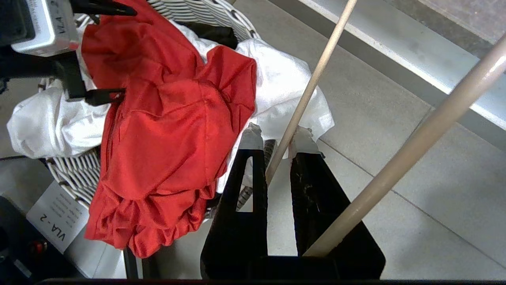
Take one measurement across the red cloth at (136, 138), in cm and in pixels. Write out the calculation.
Physical size ≈ 29.4 cm
Endpoints: (90, 238), (184, 37)
Apparent size = √((184 - 90)² + (238 - 37)²) = 222 px
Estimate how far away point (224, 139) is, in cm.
27.5
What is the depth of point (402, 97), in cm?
64.7
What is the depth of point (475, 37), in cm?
38.9
